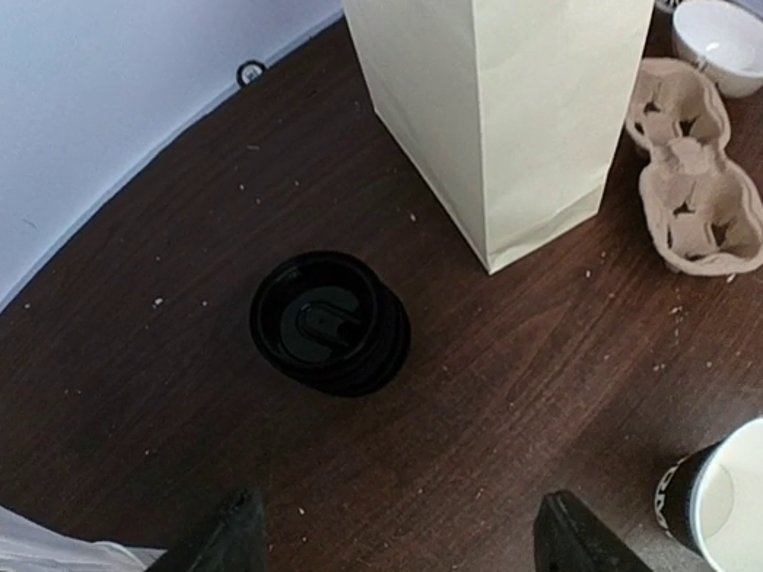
[request] If I poke the bag at pixel (501, 12) on its right side, will it slide toward the centre of the photo?
1: no
2: yes
[reply] 2
[request] Is a small leftward camera yaw a good way to centre the bag at pixel (501, 12)?
1: no
2: yes
[reply] 1
